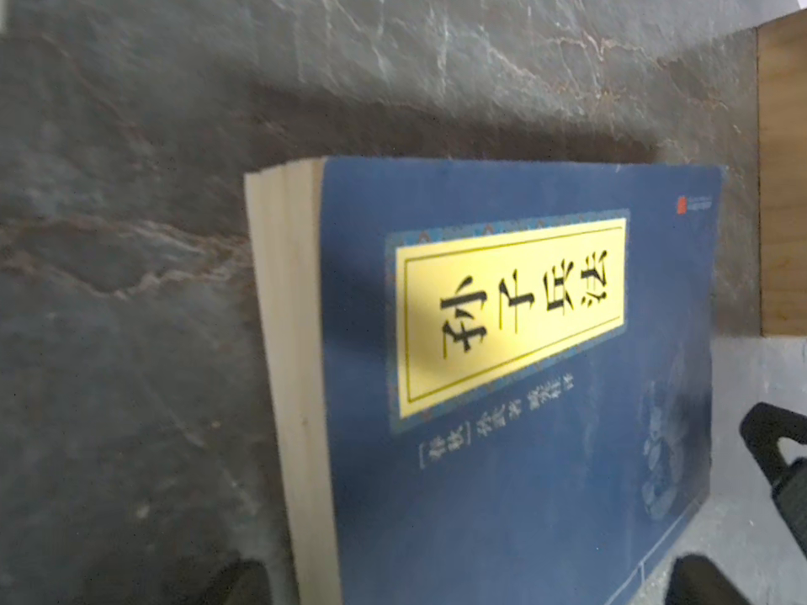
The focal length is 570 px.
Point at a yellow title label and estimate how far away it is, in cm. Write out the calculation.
Position in the image: (499, 298)
Edge pixels: (502, 233), (519, 369)
Span in the image = √((519 − 502)² + (369 − 233)²) = 137 px
Real span ≈ 3.0 cm
Distance from the camera = focal length × real span ÷ span in the image = 570 × 3.0 ÷ 137 = 12.5 cm
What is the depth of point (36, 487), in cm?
7.8
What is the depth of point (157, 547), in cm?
8.9
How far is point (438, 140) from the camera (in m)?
0.14
